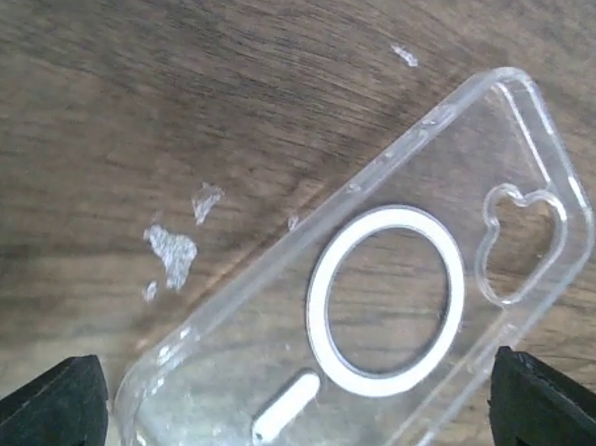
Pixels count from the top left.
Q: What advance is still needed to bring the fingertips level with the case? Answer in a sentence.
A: Ignoring sideways offset, the case is ahead of the fingertips along the gripper's pointing direction by 3 centimeters.
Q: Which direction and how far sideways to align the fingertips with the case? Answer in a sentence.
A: The arm's lateral step to align the jaws with the case is 1 centimeter to the left.
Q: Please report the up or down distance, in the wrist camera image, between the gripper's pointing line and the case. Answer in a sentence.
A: In the wrist view, the vertical jog that puts the tool tip in line with the case is 4 centimeters down.
